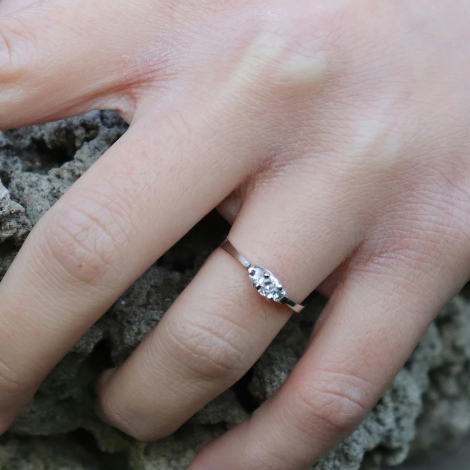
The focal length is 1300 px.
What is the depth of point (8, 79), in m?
0.21
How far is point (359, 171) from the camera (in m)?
0.22
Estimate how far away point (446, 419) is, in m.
0.30
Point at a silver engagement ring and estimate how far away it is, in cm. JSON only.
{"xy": [263, 280], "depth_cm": 21.4}
